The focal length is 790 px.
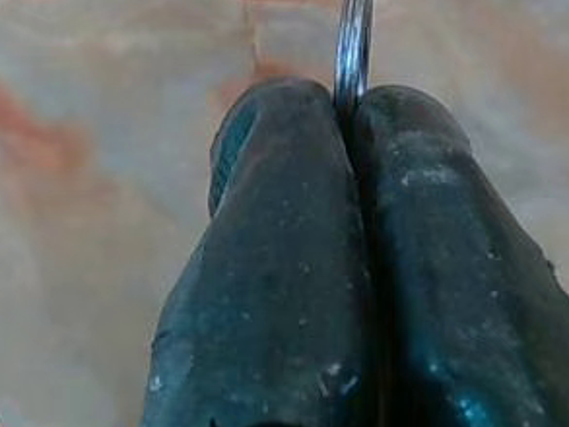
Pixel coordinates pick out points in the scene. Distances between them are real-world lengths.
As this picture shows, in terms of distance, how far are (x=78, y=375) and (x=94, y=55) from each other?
115 mm

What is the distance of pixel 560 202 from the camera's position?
8.35 inches

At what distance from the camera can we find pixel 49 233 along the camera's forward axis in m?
0.22

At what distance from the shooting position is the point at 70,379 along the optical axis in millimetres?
254

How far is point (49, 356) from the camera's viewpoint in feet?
0.81

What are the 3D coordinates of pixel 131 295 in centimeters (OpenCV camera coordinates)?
(-4.4, 2.3, 23.0)

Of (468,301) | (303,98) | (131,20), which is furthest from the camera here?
(131,20)

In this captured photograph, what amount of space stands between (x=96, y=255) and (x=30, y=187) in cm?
2.7

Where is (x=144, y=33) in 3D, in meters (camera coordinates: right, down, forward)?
(-0.033, -0.042, 0.179)

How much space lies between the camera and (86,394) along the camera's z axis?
25.9 cm

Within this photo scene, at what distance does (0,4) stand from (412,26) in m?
0.10

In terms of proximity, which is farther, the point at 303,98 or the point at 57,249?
the point at 57,249

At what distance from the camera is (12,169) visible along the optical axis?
203 millimetres

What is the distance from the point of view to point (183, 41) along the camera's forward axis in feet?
0.59

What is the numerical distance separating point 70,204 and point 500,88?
0.12m

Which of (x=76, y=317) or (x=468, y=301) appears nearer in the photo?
(x=468, y=301)

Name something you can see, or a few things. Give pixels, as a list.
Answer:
- thin metal key ring [354, 39]

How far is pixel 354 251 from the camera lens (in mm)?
64
